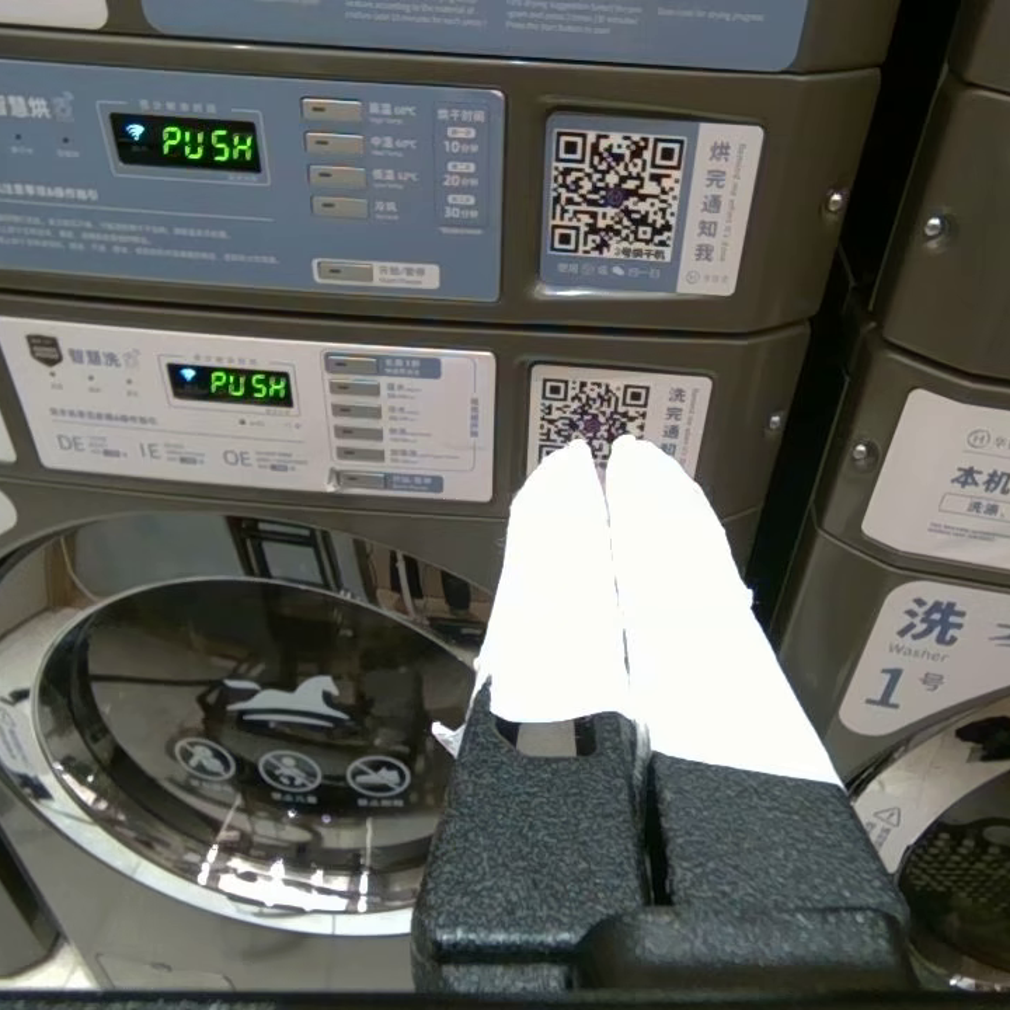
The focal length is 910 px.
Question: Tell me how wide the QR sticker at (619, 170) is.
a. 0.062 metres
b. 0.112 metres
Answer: a. 0.062 metres

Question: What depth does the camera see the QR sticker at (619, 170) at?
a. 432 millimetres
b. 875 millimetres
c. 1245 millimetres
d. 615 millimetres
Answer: a. 432 millimetres

